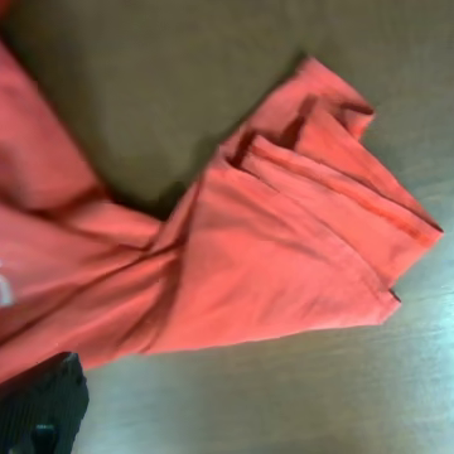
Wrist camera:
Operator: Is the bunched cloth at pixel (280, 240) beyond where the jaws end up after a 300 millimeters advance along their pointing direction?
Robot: no
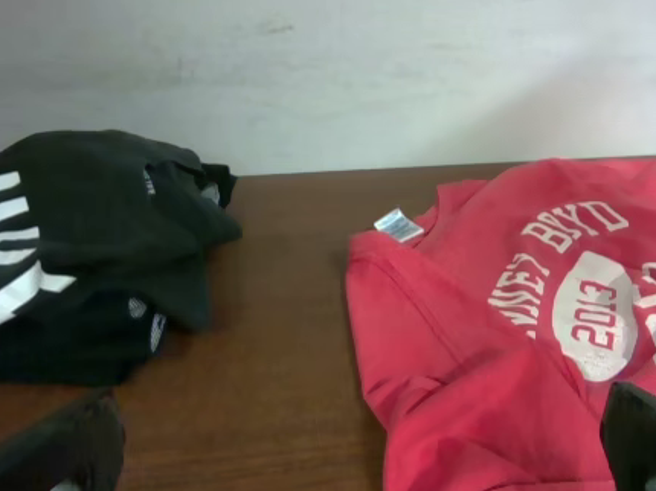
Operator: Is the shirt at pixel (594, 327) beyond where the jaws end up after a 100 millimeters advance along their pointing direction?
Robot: yes
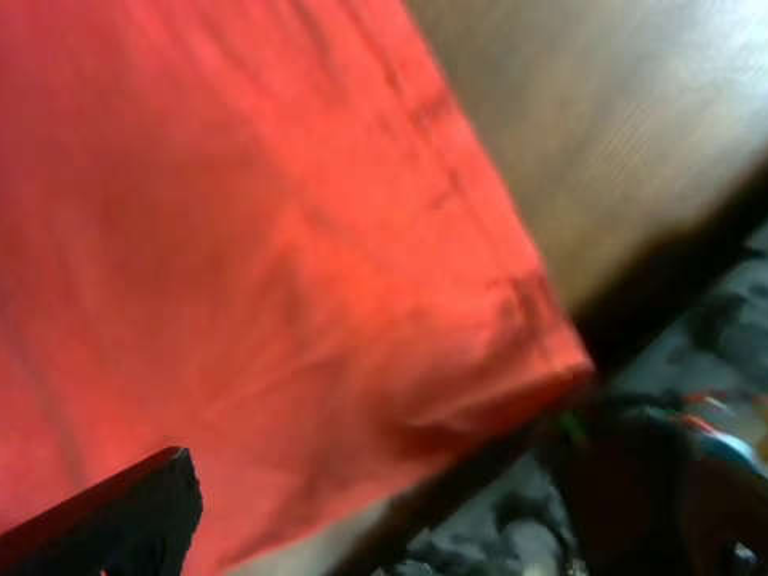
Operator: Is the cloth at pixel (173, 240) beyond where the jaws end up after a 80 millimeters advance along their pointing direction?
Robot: yes
